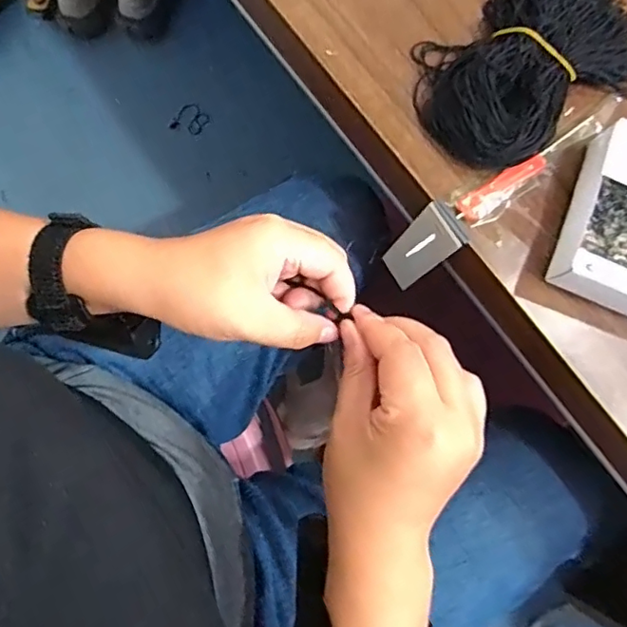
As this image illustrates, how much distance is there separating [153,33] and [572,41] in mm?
1003

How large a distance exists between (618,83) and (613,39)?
28 millimetres

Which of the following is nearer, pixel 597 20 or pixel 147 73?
pixel 597 20

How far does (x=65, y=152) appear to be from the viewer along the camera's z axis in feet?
3.905

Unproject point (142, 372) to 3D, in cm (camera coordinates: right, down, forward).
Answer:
(-13.9, 4.8, 44.2)

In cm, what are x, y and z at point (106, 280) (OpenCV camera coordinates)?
(-11.0, -1.8, 28.7)

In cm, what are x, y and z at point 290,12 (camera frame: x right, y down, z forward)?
(-1.6, -20.2, 36.4)

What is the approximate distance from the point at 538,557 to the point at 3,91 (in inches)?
50.30

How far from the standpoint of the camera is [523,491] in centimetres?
43.8

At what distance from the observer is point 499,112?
0.339 m

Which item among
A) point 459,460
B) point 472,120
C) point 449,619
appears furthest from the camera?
point 449,619

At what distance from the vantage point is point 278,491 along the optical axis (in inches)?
19.59

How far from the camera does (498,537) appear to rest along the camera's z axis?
16.99 inches

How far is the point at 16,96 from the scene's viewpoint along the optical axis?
1141 mm

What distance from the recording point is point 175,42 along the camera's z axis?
1.122 m

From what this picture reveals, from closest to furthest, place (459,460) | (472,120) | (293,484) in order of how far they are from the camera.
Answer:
(459,460)
(472,120)
(293,484)

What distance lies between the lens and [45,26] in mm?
1102

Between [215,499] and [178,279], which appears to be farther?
[215,499]

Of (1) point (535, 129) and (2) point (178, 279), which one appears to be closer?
(2) point (178, 279)

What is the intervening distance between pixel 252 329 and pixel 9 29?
118.4 centimetres

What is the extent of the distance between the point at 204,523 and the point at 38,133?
1100mm

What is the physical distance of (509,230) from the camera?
1.170 ft

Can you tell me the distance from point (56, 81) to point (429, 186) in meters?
1.101
